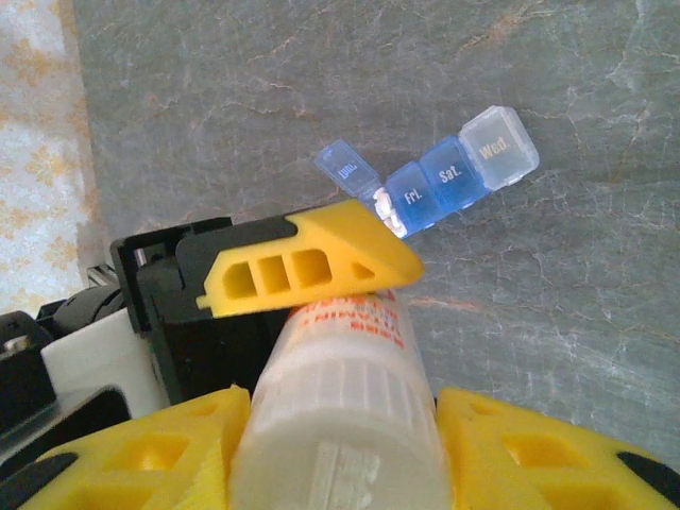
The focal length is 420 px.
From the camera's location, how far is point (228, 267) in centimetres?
12.2

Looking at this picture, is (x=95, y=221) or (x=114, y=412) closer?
(x=114, y=412)

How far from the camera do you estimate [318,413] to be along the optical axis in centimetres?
7.3

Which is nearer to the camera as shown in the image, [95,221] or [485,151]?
[485,151]

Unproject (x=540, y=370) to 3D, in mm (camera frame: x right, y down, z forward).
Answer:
(123, 75, 260)

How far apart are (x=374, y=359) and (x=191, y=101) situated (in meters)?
0.398

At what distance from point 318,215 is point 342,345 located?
0.138 feet

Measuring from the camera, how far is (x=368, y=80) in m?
0.283

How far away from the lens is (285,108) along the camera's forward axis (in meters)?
0.336

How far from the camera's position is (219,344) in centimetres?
15.2

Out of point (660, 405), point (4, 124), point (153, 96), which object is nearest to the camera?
point (660, 405)

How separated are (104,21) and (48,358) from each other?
498 millimetres

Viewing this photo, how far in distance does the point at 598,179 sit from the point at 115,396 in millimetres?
234

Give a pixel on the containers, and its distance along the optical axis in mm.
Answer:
(446, 182), 243 mm

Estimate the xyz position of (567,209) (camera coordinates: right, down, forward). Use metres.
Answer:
(0.123, -0.023, 0.227)

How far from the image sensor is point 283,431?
2.88 inches

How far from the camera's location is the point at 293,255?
4.66 inches

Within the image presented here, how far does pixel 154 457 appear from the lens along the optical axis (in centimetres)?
7.2
